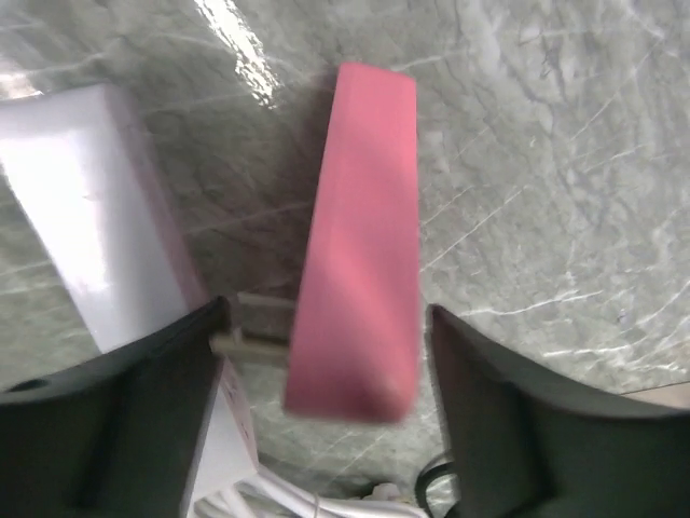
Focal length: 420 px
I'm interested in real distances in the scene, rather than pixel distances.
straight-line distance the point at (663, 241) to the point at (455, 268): 16.0 centimeters.
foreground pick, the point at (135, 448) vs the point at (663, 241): The point at (135, 448).
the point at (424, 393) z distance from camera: 26.8 centimeters.
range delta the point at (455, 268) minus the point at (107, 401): 16.2 centimeters.
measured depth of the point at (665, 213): 27.0 centimeters.
